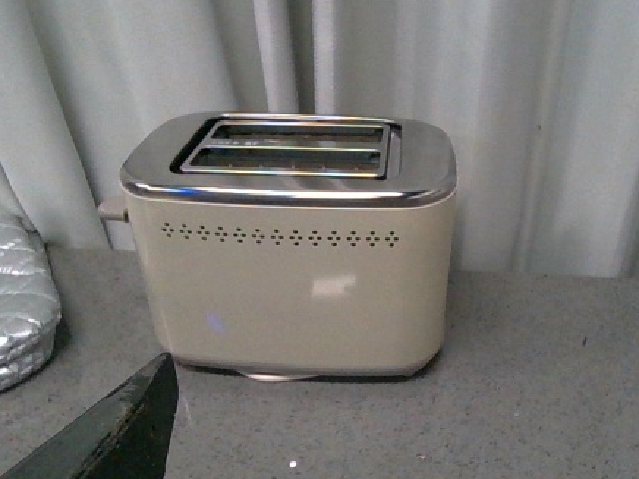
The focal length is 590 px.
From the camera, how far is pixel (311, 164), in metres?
Looks like 0.428 metres.
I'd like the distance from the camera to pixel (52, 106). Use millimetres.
611 millimetres.
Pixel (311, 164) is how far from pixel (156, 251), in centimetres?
roughly 13.0 centimetres
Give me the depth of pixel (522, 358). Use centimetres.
Depth: 49.9 centimetres.
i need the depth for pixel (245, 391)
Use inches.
Its depth is about 19.0 inches.
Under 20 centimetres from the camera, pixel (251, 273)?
nope
